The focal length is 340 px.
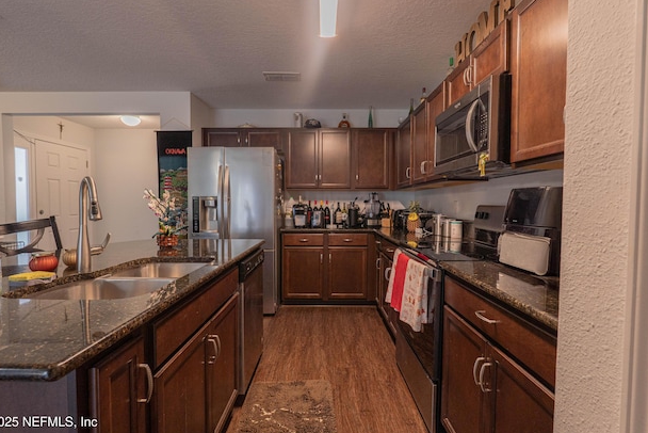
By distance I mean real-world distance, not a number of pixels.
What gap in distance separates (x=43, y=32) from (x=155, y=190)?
3.03 m

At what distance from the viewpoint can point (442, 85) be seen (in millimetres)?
2457

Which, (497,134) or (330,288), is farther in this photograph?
(330,288)

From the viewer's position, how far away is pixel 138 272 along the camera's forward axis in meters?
1.70

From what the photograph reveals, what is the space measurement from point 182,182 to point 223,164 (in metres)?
0.66

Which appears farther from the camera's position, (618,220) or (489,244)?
(489,244)

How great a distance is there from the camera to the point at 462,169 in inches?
79.2

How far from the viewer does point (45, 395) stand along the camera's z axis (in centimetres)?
70

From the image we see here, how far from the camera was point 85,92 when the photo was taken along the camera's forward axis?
3760 mm

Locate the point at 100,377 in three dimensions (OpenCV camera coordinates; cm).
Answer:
(-50, 36, 75)

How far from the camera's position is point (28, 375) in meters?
0.60

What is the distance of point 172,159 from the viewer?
3.80 m

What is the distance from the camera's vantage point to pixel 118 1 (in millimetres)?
2071

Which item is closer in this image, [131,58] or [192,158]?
[131,58]

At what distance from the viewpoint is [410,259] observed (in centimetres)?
203

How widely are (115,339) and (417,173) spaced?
286cm

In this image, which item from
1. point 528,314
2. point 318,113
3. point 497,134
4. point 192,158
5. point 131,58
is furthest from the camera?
point 318,113

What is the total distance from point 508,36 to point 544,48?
318 mm

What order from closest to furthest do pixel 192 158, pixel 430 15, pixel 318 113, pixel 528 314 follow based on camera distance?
pixel 528 314
pixel 430 15
pixel 192 158
pixel 318 113

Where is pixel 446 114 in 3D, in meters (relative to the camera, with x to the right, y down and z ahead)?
(0.79, -0.66, 2.20)

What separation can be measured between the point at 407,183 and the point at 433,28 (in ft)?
5.12

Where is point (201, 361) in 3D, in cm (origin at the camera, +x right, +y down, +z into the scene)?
(-50, 59, 137)

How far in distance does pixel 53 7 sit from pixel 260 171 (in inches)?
76.3
